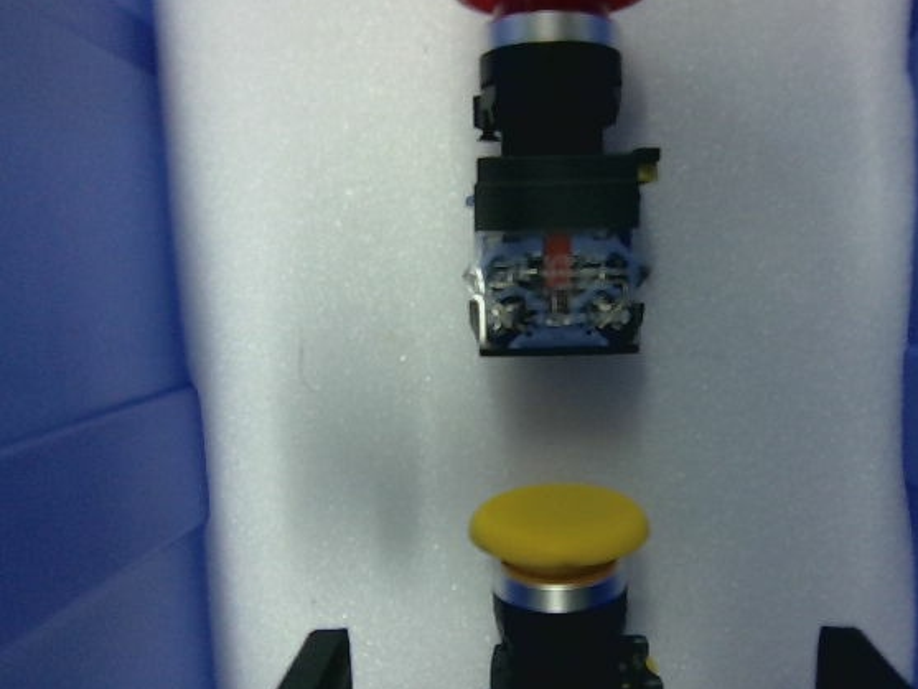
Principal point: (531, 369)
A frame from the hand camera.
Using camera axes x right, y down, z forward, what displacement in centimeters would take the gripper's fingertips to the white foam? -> [-5.2, -4.3, 2.3]
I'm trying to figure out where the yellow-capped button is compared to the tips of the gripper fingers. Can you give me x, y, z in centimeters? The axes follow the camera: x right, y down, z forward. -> [-0.9, -2.3, 0.3]
